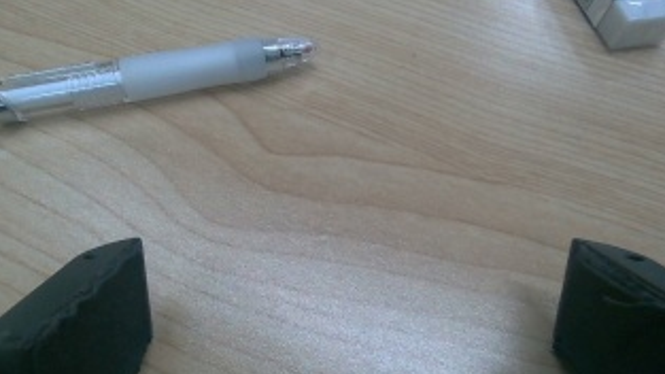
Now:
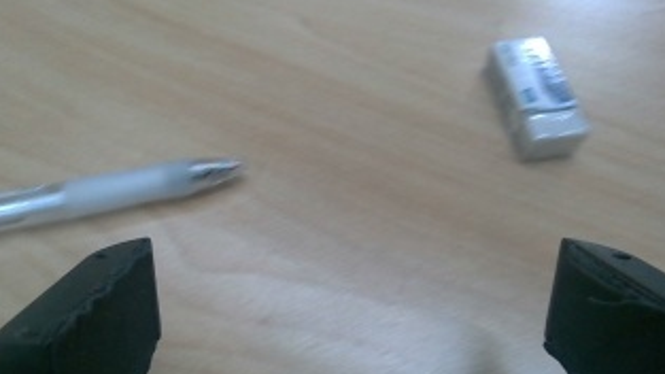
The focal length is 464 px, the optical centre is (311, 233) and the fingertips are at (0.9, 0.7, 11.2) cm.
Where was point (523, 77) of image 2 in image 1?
out of view
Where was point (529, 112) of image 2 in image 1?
out of view
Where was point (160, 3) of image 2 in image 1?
out of view
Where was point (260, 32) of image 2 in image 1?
out of view
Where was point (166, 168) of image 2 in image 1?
[238, 46]
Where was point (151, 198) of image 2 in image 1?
[219, 83]
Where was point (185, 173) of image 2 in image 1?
[258, 52]
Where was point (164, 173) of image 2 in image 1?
[235, 51]
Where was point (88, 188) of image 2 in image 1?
[148, 66]
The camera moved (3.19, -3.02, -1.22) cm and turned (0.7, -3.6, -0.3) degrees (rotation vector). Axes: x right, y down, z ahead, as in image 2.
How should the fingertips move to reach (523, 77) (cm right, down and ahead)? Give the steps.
In image 1: out of view, so can't triangulate
Estimated depth: about 14.9 cm
Right of the camera = (x - centre x) * depth / focal length = (523 - 311) * 14.9 / 464 = 6.8 cm
Down from the camera = (y - centre y) * depth / focal length = (77 - 233) * 14.9 / 464 = -5.0 cm
From the fingertips = (right, down, depth) - fingertips = (6.8, -5.0, 14.9) - (0.9, 0.7, 11.2) = (5.9, -5.7, 3.7) cm
Is that point where the fingertips would close? no
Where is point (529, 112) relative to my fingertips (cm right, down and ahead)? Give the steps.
In image 1: out of view, so can't triangulate
Estimated depth: about 14.2 cm
Right of the camera = (x - centre x) * depth / focal length = (529 - 311) * 14.2 / 464 = 6.7 cm
Down from the camera = (y - centre y) * depth / focal length = (112 - 233) * 14.2 / 464 = -3.7 cm
From the fingertips = (right, down, depth) - fingertips = (6.7, -3.7, 14.2) - (0.9, 0.7, 11.2) = (5.8, -4.4, 3.0) cm
Is that point where the fingertips would close? no
